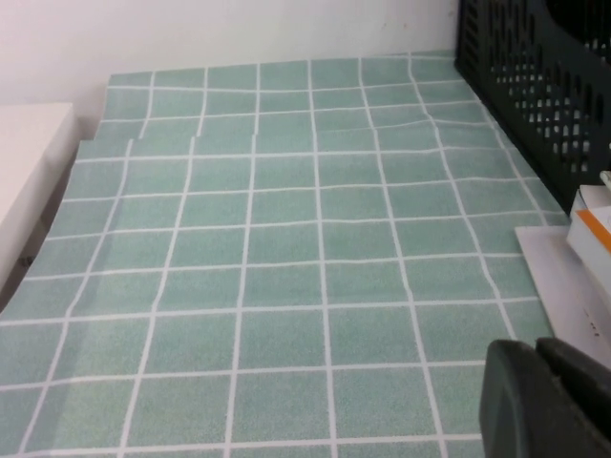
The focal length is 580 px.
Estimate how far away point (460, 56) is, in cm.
54.7
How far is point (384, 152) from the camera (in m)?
0.450
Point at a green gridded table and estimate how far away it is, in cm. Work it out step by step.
Pixel: (287, 239)
Edges: (37, 255), (520, 255)
Size in the image = 520 − 37 = 483 px
True size ≈ 30.4 cm
Depth = focal length × true size / size in the image = 580 × 30.4 / 483 = 36.5 cm
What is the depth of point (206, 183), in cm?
42.7
